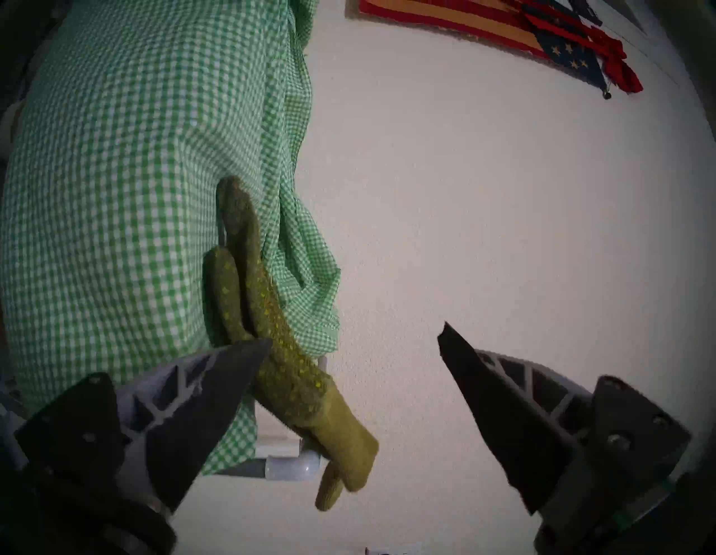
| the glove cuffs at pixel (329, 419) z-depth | 170 mm. |
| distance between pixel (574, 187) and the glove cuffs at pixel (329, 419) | 689 mm. |
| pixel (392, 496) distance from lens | 467 mm. |
